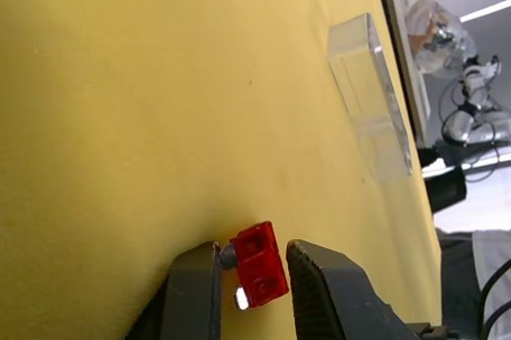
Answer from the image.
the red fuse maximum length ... 0.7 inches.
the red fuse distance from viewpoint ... 3.9 inches.
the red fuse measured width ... 0.4 inches.
